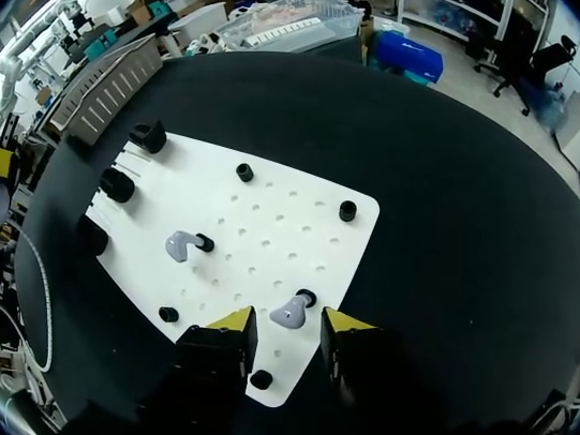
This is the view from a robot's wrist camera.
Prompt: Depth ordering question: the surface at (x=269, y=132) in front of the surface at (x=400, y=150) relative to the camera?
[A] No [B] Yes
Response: A

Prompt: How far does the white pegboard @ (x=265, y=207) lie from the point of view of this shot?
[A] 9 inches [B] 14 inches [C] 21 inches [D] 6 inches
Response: D

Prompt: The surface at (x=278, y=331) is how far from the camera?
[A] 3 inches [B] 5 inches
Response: B

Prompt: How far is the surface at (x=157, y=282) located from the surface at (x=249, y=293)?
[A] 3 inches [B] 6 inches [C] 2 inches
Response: A

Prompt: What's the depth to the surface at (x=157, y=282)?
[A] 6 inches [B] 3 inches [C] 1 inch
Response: A

